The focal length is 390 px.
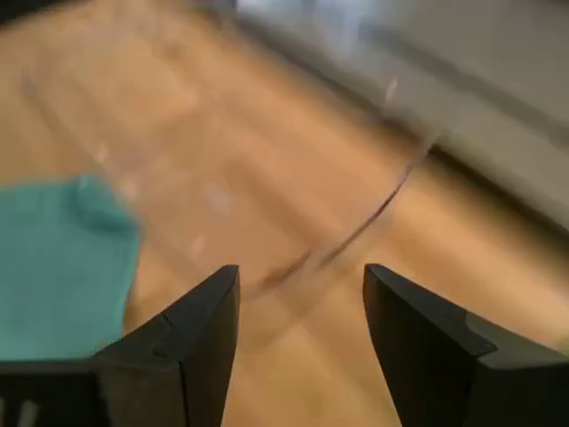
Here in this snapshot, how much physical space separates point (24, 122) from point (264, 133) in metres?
0.246

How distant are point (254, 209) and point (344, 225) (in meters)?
0.073

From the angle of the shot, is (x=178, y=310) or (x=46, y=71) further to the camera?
(x=46, y=71)

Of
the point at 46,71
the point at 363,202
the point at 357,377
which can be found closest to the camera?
the point at 357,377

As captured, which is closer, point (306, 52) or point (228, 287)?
point (228, 287)

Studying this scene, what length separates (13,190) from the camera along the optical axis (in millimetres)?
319

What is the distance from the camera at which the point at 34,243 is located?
0.950ft

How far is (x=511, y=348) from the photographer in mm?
62

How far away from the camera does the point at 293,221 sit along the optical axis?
1.015 feet

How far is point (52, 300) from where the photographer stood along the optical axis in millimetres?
263

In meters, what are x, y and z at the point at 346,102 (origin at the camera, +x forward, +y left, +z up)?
(0.393, -0.062, 0.112)

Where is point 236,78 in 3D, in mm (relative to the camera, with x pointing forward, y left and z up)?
(415, 53, 146)

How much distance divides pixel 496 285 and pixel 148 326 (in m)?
0.278

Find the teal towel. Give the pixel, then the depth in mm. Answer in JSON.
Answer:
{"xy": [4, 273], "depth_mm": 274}

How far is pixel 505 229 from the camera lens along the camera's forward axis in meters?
0.309

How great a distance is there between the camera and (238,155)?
34.9 cm

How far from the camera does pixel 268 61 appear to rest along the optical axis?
1.423 feet

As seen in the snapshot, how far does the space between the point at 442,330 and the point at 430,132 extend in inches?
13.18
